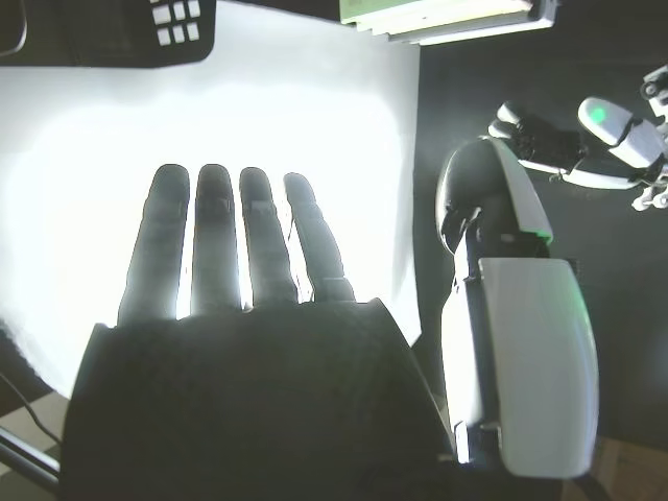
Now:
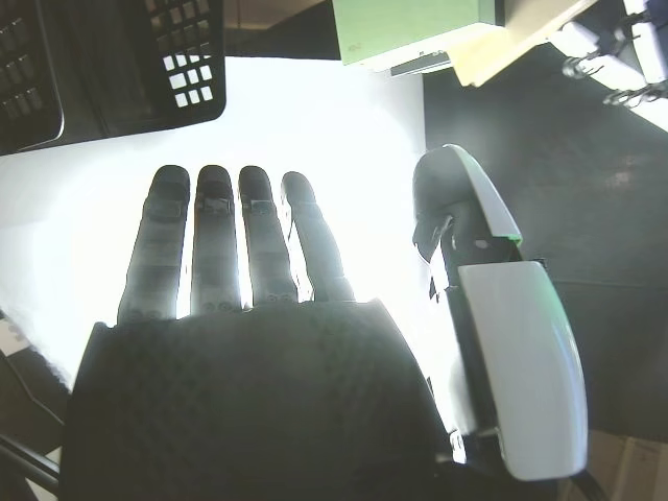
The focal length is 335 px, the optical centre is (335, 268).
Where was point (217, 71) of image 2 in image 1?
[206, 8]
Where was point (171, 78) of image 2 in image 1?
[155, 12]
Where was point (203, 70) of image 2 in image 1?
[191, 5]
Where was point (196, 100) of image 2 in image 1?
[181, 39]
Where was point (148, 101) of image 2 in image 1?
[127, 35]
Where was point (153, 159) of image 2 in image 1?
[129, 101]
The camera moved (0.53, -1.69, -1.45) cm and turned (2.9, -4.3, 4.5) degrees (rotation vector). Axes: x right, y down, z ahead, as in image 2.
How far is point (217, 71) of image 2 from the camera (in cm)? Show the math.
Same point in image 1: (206, 8)
Lens distortion: too large to triangulate
Depth ≈ 33.3 cm
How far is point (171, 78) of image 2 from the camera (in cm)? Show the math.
Same point in image 1: (155, 12)
Lens distortion: too large to triangulate
Depth ≈ 35.2 cm
